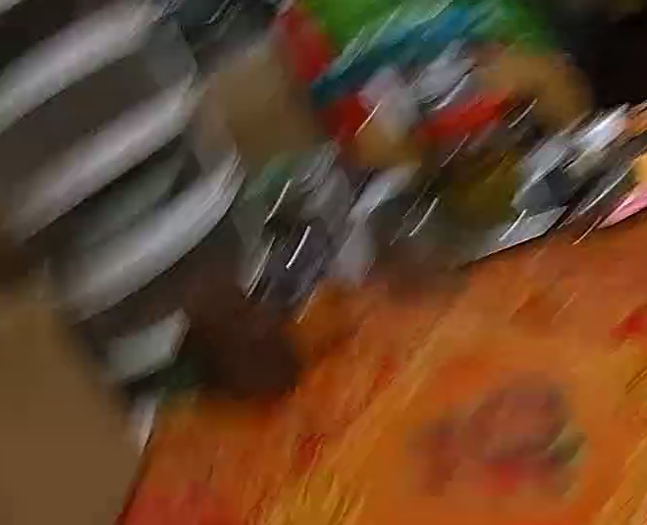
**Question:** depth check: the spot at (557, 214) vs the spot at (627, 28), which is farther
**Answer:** the spot at (627, 28)

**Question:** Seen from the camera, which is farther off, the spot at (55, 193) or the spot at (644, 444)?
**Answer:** the spot at (55, 193)

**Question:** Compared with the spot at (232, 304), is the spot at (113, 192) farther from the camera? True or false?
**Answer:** true

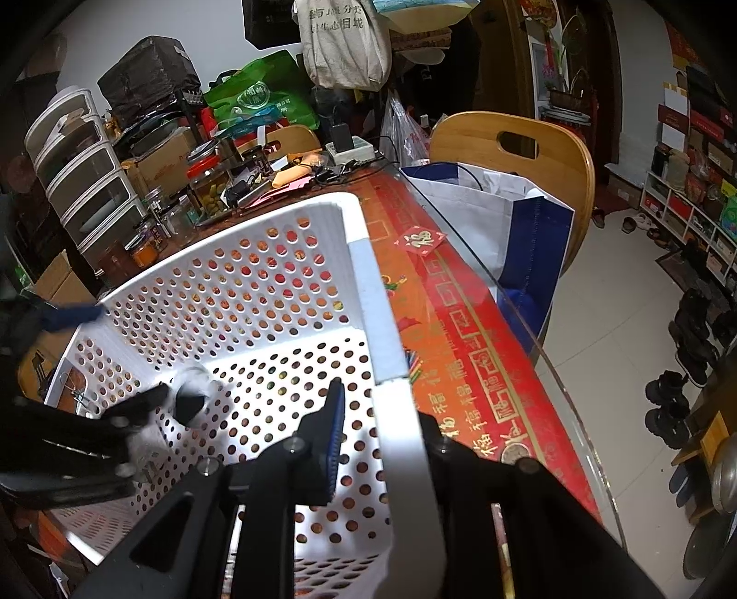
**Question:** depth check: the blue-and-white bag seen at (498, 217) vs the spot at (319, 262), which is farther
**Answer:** the blue-and-white bag seen at (498, 217)

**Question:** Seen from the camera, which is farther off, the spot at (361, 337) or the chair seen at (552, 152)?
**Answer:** the chair seen at (552, 152)

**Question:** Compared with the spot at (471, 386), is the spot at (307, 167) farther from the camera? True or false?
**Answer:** true

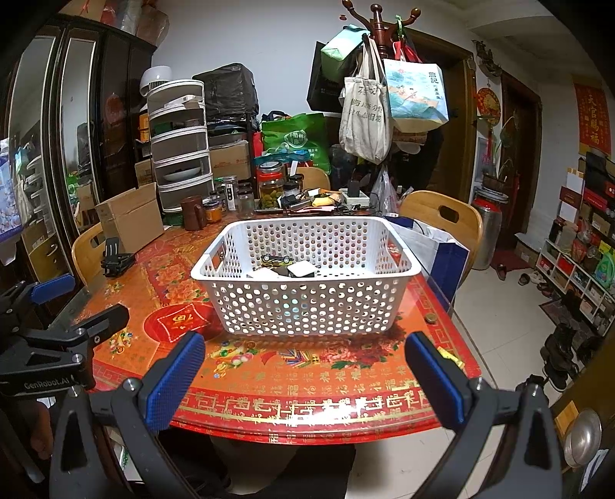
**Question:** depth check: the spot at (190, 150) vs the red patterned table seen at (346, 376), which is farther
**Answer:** the spot at (190, 150)

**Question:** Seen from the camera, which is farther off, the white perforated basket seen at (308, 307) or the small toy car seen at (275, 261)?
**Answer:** the small toy car

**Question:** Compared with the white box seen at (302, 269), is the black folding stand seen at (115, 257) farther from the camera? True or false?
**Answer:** true

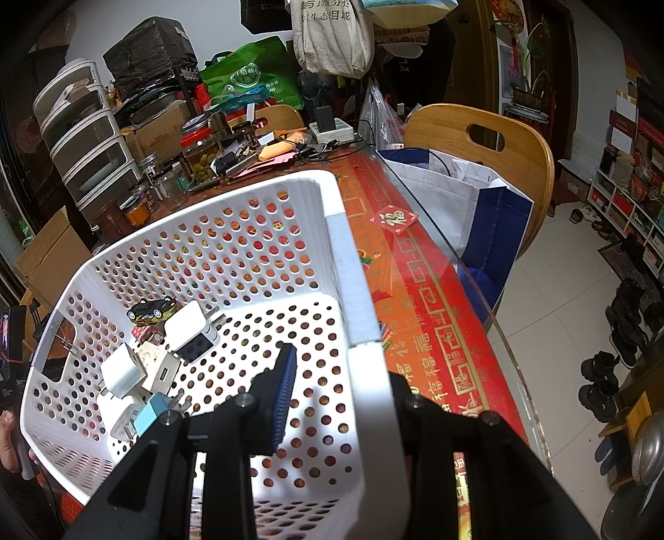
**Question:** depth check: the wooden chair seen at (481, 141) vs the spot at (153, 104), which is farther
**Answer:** the wooden chair seen at (481, 141)

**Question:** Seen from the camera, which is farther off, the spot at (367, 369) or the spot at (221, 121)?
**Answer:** the spot at (221, 121)

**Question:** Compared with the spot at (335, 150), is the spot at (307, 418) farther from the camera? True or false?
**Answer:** false

